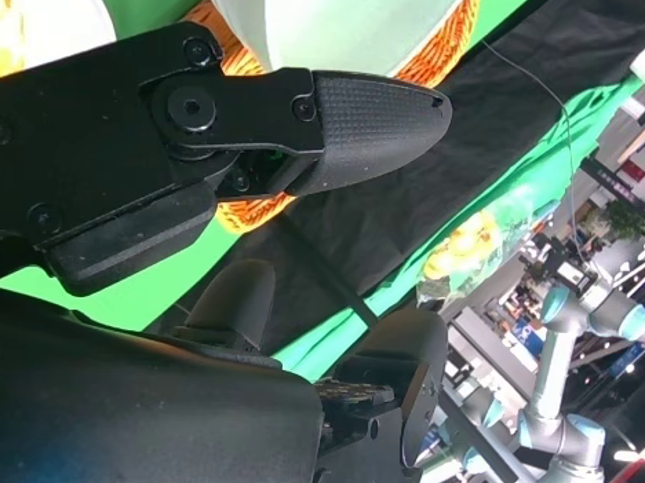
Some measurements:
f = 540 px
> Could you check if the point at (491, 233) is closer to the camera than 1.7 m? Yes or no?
Yes.
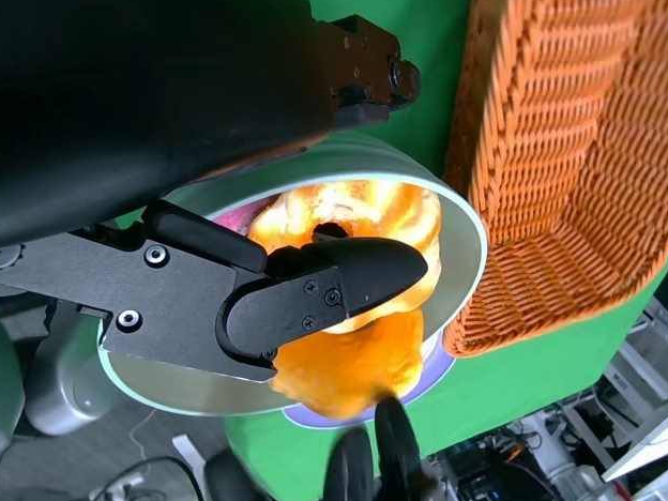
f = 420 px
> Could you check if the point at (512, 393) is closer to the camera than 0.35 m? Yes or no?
No.
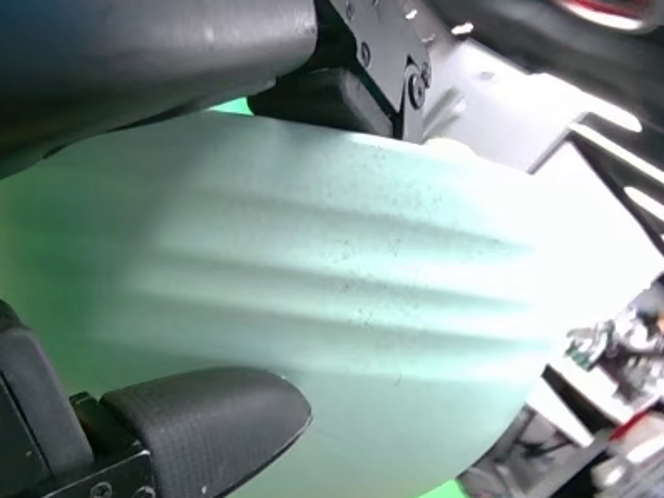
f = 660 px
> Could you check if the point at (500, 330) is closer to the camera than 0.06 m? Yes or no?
No.
